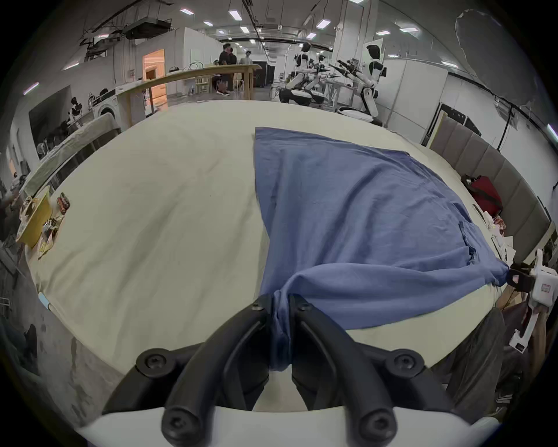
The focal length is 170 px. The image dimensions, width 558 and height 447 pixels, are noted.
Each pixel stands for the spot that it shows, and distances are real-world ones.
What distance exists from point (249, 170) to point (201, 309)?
0.686ft

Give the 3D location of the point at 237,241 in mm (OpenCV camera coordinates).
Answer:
(-43, 18, 164)

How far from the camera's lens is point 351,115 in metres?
1.915

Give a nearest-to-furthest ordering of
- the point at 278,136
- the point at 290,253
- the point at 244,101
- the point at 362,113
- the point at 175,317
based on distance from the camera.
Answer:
the point at 175,317
the point at 290,253
the point at 278,136
the point at 244,101
the point at 362,113

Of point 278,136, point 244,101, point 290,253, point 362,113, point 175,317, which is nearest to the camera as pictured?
point 175,317

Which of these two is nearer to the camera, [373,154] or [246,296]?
[246,296]

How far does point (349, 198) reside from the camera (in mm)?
220

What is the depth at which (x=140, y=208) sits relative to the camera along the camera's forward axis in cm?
18.0

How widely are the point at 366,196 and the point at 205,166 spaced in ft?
0.867

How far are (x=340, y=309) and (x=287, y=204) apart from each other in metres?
0.132

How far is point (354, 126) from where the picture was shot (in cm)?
63.1

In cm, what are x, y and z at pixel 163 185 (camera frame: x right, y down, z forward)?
(-18.1, -6.0, 21.5)

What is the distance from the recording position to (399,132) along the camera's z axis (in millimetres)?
2225

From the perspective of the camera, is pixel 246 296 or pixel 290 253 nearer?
pixel 246 296

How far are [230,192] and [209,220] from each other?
53 mm

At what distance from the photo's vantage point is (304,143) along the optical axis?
0.340m

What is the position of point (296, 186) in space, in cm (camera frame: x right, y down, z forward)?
(2.4, -5.2, 22.5)

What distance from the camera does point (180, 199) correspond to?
0.196 metres

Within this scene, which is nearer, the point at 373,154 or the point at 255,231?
the point at 255,231

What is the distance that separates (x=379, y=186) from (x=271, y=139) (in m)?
0.247

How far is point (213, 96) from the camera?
3.818 m

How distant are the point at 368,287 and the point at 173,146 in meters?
0.451

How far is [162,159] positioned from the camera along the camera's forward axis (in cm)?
27.1
